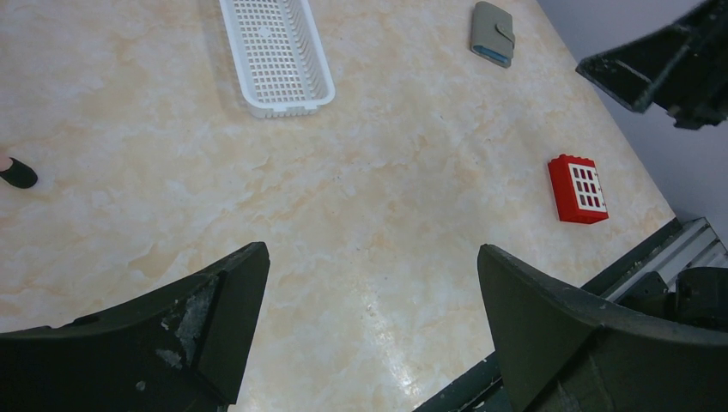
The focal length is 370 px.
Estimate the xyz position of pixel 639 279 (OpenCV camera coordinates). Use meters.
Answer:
(0.414, 0.113, 0.565)

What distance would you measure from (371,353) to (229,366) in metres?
0.30

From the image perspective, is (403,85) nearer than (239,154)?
No

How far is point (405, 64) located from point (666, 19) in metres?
0.46

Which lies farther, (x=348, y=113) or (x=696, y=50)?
(x=348, y=113)

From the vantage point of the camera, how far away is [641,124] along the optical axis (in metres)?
0.69

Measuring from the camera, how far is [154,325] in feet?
0.24

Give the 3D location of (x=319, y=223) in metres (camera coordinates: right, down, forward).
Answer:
(-0.056, 0.019, 0.417)

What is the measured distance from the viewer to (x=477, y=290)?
459 mm

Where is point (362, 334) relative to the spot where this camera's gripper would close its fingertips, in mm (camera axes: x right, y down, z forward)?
(-8, 116, 242)

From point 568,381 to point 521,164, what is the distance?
0.53 m

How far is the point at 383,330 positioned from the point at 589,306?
33.7 cm

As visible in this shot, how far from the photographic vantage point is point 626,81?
0.31m

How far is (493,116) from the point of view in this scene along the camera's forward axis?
57.7 cm

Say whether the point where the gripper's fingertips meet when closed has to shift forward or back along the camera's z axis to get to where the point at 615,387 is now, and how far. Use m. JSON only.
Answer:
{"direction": "back", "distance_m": 0.085}

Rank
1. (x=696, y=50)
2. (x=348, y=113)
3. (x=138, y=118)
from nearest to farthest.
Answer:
1. (x=696, y=50)
2. (x=138, y=118)
3. (x=348, y=113)

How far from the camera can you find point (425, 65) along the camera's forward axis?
1.846 feet

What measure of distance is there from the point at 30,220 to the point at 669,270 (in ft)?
2.75

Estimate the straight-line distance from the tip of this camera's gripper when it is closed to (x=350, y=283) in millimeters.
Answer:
266

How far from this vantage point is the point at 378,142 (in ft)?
1.58

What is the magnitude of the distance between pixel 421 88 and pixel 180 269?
0.39 metres

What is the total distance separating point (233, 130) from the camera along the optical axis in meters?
0.42

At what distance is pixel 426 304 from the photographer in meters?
0.43

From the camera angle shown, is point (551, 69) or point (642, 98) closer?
point (642, 98)

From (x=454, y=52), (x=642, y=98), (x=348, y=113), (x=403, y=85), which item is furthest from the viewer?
(x=454, y=52)

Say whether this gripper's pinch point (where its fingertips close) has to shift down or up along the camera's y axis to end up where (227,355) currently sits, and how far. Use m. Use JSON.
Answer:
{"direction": "down", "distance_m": 0.025}

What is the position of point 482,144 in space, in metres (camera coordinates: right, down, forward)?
(0.165, -0.091, 0.547)
